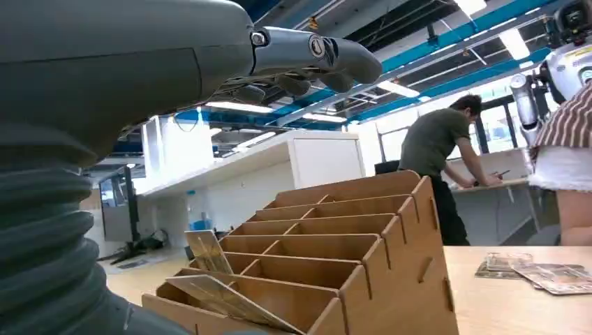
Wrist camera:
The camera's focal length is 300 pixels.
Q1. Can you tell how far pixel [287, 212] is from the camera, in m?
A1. 0.316 metres

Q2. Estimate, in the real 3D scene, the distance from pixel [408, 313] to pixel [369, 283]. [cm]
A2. 4.5 centimetres

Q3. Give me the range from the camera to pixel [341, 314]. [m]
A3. 0.148 metres

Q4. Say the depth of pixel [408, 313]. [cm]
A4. 18.7 centimetres

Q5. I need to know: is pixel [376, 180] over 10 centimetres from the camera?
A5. yes

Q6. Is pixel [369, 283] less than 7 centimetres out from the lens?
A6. no

